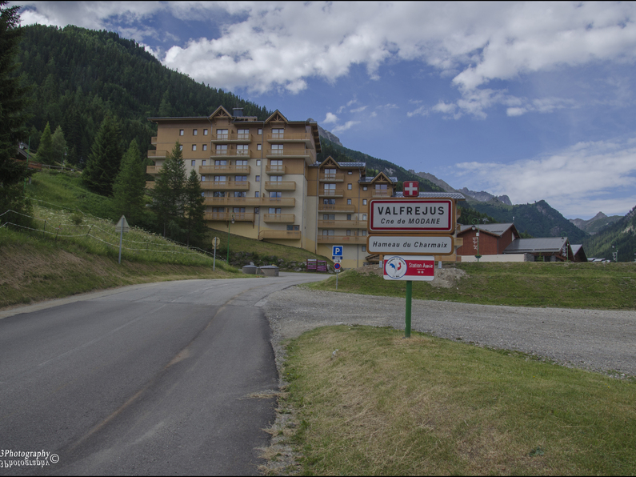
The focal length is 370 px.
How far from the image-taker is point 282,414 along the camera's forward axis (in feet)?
16.7

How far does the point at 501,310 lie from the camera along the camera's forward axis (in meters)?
18.3

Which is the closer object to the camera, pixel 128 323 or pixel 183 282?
pixel 128 323

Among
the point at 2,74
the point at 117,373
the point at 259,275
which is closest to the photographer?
the point at 2,74

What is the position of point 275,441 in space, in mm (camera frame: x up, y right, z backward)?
(-2305, -481, -4229)

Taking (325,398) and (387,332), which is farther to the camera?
(387,332)

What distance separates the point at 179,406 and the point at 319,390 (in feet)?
6.69

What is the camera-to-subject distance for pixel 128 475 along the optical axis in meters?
2.98

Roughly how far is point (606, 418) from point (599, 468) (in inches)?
22.2

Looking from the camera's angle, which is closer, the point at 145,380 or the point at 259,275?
the point at 145,380

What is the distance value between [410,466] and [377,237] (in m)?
4.92

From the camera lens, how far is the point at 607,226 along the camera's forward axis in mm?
2494

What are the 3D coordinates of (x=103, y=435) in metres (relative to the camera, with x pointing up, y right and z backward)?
(-2.09, -2.27, -3.96)

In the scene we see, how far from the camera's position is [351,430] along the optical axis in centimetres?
408

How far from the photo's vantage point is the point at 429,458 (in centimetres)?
320

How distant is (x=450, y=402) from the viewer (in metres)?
4.02

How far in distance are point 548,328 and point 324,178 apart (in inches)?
2249

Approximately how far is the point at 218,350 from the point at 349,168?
196ft

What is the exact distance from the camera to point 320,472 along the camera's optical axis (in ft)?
11.2

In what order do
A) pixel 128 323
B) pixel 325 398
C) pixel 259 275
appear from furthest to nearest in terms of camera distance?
pixel 259 275 → pixel 128 323 → pixel 325 398

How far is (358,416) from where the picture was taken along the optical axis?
4.37m

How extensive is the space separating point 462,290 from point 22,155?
80.7 ft

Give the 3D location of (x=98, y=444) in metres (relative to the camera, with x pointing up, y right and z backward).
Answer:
(-2.05, -2.19, -3.72)
